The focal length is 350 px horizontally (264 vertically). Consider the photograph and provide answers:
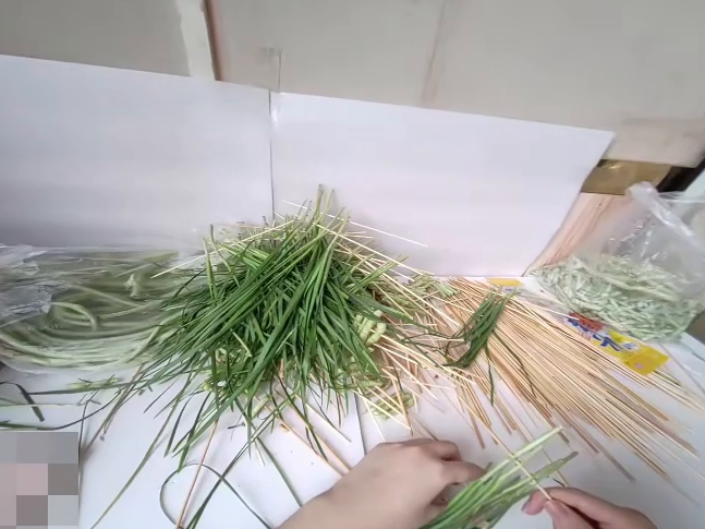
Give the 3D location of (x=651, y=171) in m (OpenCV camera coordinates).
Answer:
(0.584, -0.238, 0.692)

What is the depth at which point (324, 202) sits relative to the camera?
1.841 ft

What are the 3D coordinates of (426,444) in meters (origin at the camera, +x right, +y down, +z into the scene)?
(0.066, 0.216, 0.288)

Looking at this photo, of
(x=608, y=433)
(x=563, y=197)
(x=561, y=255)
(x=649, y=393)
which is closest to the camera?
(x=608, y=433)

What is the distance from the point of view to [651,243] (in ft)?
1.711

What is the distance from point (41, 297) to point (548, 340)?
0.686m

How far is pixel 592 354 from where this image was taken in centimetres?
49.9

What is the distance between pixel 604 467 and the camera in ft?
1.098

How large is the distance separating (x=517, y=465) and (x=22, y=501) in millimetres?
523

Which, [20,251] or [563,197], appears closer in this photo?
[20,251]

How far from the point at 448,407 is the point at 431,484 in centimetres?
15.7

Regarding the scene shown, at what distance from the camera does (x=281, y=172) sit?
54.1 cm

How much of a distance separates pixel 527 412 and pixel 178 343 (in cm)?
44.6

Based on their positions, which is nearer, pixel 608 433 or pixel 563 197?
pixel 608 433

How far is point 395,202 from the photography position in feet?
1.966

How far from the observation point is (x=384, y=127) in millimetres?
525

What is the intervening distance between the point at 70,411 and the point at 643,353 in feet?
2.515

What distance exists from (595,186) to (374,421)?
632mm

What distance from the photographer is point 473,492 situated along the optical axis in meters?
0.234

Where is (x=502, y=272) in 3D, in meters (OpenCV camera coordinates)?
(0.318, 0.025, 0.732)

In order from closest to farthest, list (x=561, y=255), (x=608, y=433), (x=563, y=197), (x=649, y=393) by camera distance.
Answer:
1. (x=608, y=433)
2. (x=649, y=393)
3. (x=563, y=197)
4. (x=561, y=255)

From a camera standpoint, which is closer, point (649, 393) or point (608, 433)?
point (608, 433)

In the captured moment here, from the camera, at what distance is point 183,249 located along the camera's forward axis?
21.25 inches
